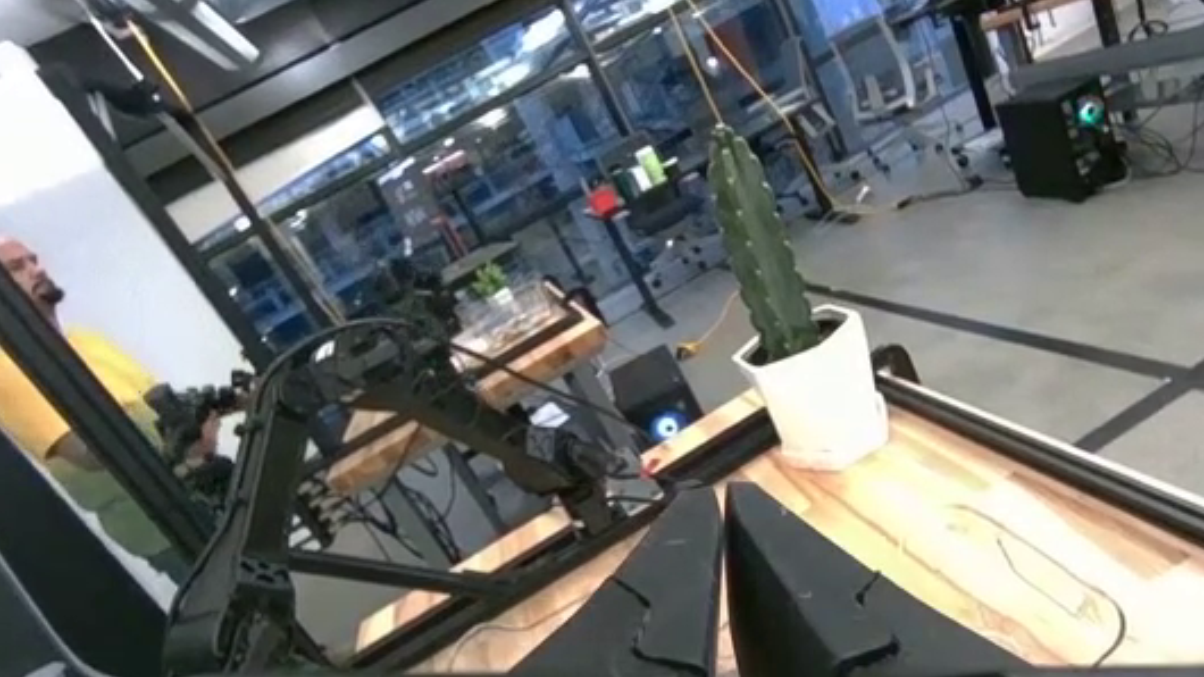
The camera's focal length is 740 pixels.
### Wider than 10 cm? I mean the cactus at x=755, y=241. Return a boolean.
false

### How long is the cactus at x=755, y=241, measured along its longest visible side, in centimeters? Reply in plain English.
Tip to tip, the cactus at x=755, y=241 measures about 23.8 cm.

